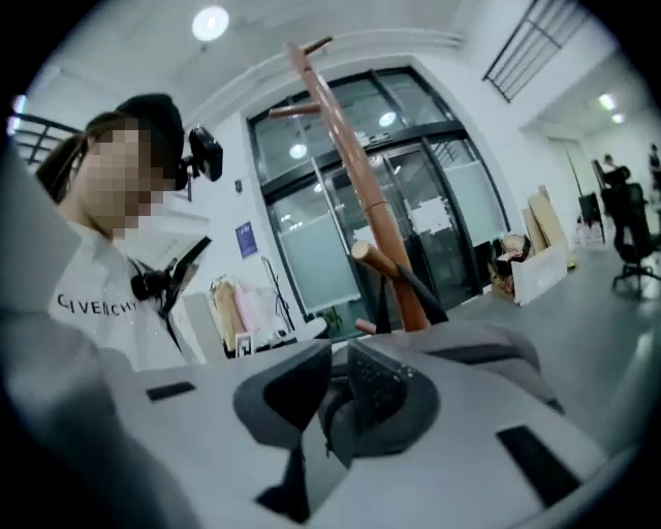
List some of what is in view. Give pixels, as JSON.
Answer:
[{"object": "black strap", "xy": [422, 294]}]

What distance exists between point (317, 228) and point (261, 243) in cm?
84.4

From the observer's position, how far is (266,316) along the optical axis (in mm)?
1630

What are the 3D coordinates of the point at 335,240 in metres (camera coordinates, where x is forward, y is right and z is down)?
(2.296, 0.027, -0.327)

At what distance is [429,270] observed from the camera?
2.016m

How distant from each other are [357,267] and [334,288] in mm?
494

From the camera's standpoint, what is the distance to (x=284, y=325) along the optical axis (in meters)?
1.473

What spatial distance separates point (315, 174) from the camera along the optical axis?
2.211 m

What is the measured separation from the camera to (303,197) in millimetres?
2340

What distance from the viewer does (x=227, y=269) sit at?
2.160 meters

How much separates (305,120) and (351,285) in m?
3.127

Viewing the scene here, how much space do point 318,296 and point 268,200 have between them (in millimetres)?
1788

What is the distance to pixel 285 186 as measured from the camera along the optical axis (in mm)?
2295

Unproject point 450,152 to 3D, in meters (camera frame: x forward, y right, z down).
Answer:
(1.994, 2.046, -1.915)

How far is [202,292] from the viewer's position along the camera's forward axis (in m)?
2.220
